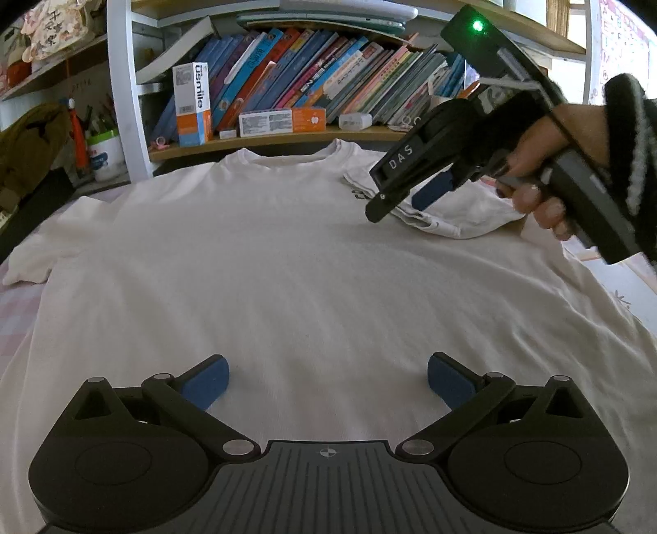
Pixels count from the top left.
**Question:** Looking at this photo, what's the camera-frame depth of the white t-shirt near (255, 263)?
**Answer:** 22.6 cm.

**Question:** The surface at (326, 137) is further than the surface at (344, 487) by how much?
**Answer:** 42.1 cm.

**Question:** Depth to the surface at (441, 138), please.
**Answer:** 15.7 cm.

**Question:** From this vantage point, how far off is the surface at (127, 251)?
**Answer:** 24.1 cm.

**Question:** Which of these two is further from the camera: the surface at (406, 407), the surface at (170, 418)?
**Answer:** The surface at (406, 407).

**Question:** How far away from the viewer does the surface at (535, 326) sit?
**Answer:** 16.8 cm.

